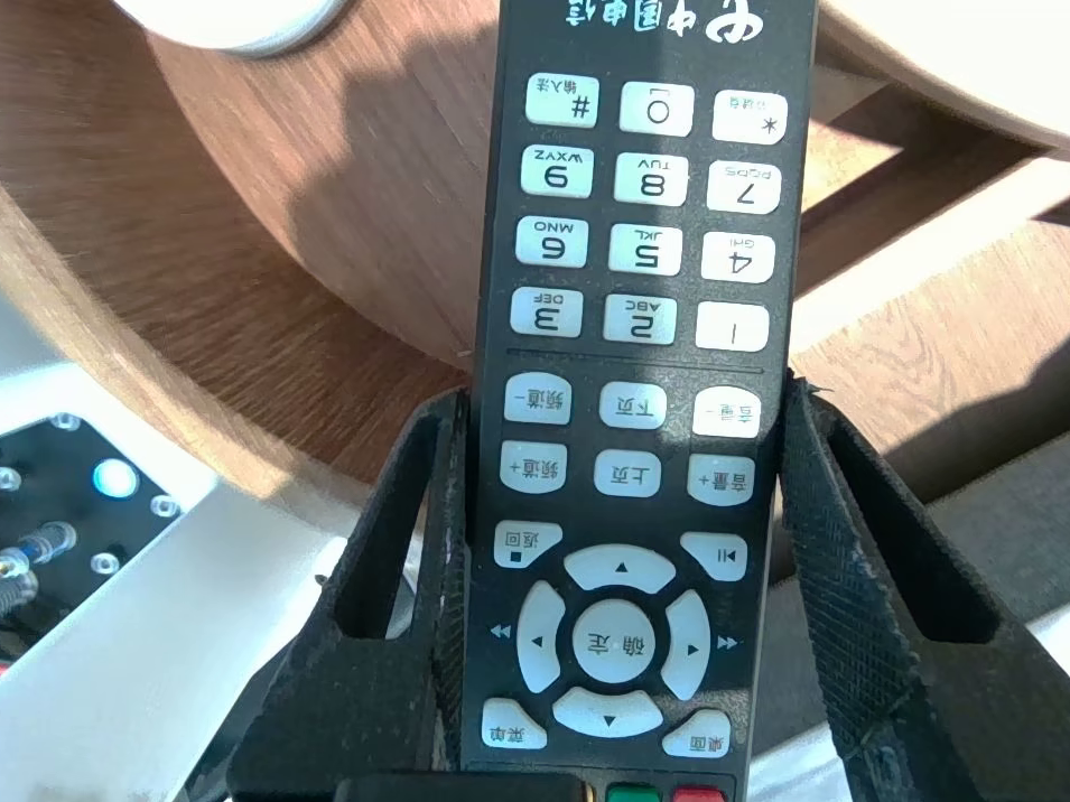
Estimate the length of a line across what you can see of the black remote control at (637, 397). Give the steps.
Actual size ≈ 4.7 cm
Endpoints: (475, 386), (778, 408)
Apparent size = √((778 − 475)² + (408 − 386)²) = 304 px
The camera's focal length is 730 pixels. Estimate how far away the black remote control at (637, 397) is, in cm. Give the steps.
Distance from the camera = focal length × actual size ÷ apparent size = 730 × 4.7 ÷ 304 = 11.3 cm
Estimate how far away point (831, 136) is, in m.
0.241
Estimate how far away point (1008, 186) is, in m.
0.153
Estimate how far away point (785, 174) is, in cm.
10.9
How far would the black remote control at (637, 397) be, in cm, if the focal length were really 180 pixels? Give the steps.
Distance from the camera = focal length × actual size ÷ apparent size = 180 × 4.7 ÷ 304 = 2.8 cm
